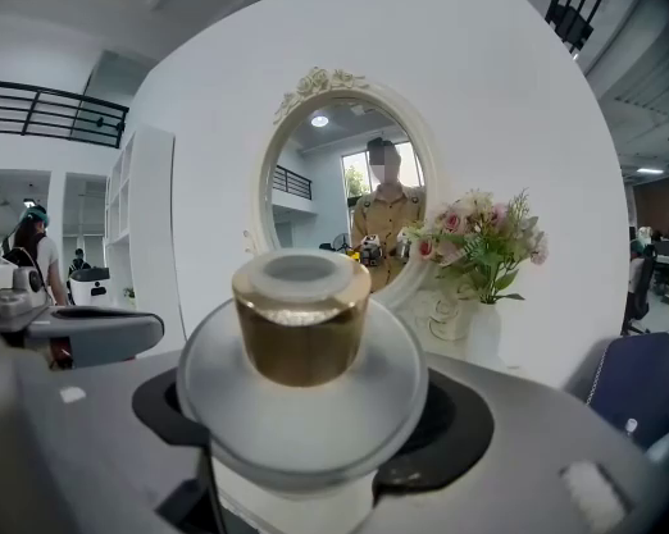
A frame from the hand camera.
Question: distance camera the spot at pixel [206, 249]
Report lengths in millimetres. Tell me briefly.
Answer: In camera coordinates, the spot at pixel [206, 249] has a depth of 713mm.

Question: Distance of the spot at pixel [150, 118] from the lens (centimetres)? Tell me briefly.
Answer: The z-distance from the camera to the spot at pixel [150, 118] is 94.9cm.

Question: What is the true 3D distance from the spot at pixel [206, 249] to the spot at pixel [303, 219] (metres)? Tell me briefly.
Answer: As the crow flies, the spot at pixel [206, 249] to the spot at pixel [303, 219] is 0.496m.

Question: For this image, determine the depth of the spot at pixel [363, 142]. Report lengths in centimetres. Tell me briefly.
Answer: In camera coordinates, the spot at pixel [363, 142] has a depth of 43.3cm.

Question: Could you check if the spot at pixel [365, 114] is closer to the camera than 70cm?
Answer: Yep.

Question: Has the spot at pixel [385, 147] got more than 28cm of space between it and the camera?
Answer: Yep.

